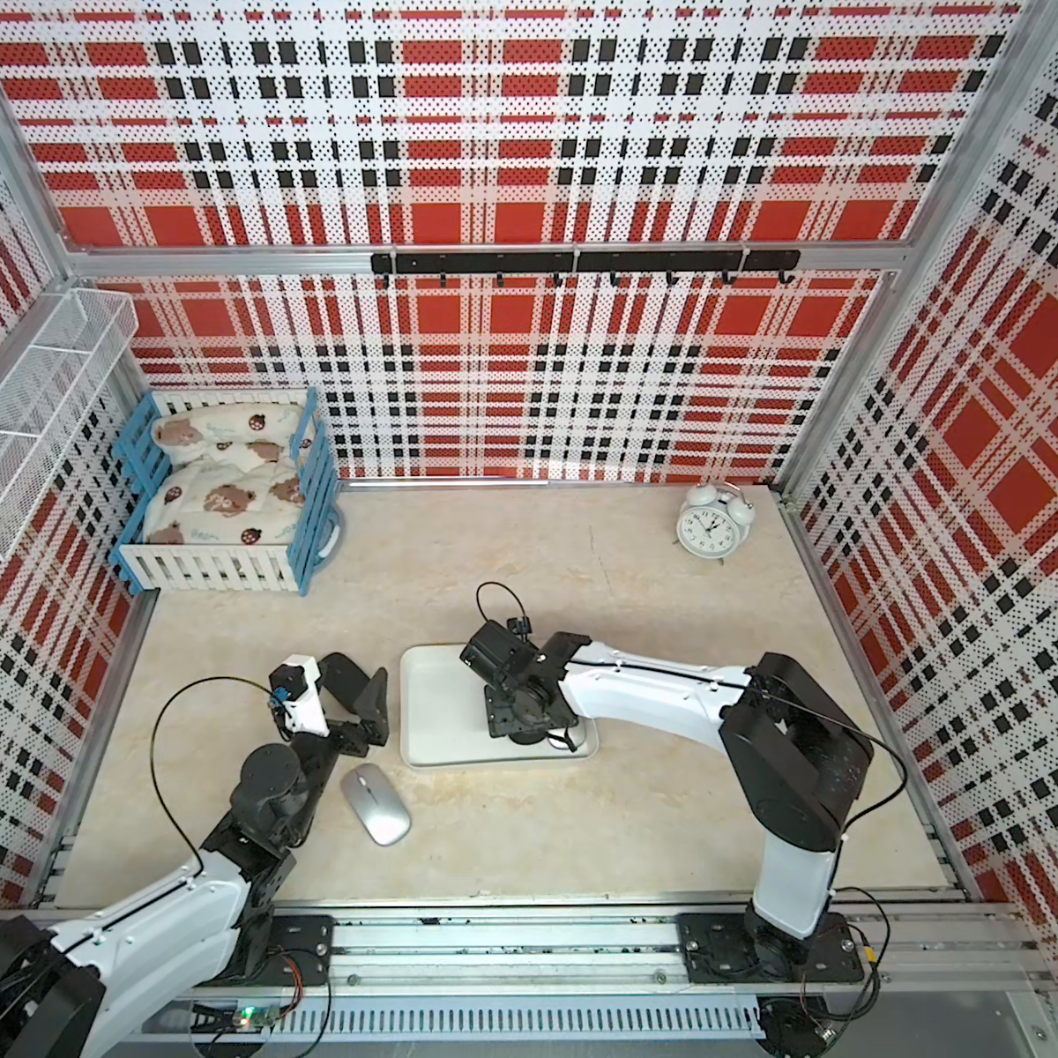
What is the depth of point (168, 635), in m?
1.02
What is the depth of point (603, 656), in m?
0.63
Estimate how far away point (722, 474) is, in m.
1.25
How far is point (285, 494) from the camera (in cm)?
109.1
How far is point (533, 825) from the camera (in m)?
0.86
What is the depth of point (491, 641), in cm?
73.3
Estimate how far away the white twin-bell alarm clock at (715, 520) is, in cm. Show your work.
Real size ≈ 13.3 cm
Endpoints: (701, 556), (729, 484)
Size in the image = sqrt((729 - 701)^2 + (556 - 484)^2) = 77 px
Focal length ≈ 650 px
Distance = focal length * real size / size in the image = 650 * 13.3 / 77 = 112.3 cm
